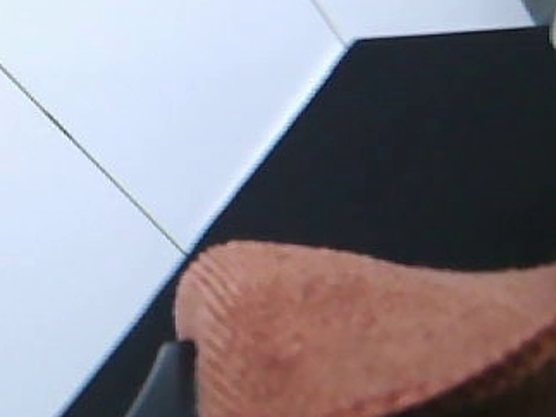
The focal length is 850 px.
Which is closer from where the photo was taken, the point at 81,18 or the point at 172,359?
the point at 172,359

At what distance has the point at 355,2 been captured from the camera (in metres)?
1.17

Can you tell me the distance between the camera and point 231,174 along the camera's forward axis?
1.09 metres

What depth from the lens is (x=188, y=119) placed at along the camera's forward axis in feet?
3.43

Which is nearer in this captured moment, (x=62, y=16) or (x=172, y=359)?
(x=172, y=359)

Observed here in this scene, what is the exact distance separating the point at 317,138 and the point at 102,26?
0.31 meters

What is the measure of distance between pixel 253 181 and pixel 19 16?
0.37 meters

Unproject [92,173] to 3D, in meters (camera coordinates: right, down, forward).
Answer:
(-0.216, -0.041, 0.974)

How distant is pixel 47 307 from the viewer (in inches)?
38.10

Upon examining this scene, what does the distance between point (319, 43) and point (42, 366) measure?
1.801 feet

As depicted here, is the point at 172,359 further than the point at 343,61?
No

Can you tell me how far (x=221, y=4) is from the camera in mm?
1047

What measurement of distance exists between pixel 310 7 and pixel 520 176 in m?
0.42

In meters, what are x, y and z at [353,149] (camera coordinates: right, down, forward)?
(0.091, -0.072, 1.029)

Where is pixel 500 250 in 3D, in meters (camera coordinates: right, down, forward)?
(0.198, 0.037, 0.785)

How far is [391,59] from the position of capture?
1.11m

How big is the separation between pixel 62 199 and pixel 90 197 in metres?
0.03

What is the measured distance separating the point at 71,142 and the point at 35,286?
0.559ft

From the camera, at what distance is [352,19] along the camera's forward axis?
1170 mm

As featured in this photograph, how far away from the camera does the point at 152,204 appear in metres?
1.03

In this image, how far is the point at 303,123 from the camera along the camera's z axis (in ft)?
3.74
